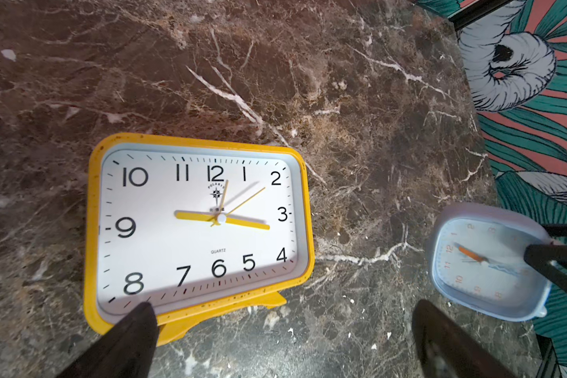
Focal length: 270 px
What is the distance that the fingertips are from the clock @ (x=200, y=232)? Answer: 3.7 inches
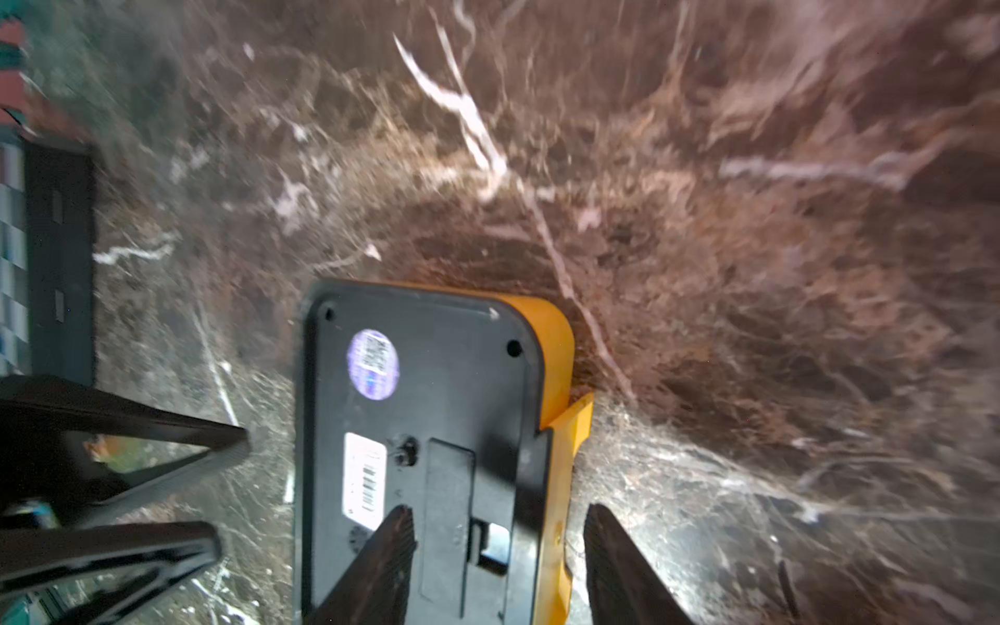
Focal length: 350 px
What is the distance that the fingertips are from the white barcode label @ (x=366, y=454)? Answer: 2.3 inches
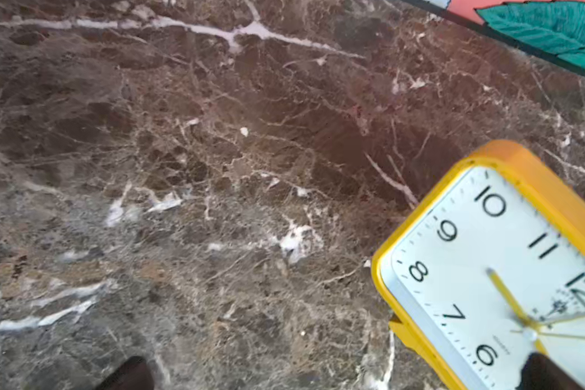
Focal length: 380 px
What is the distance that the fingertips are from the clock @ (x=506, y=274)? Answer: 4.4 inches
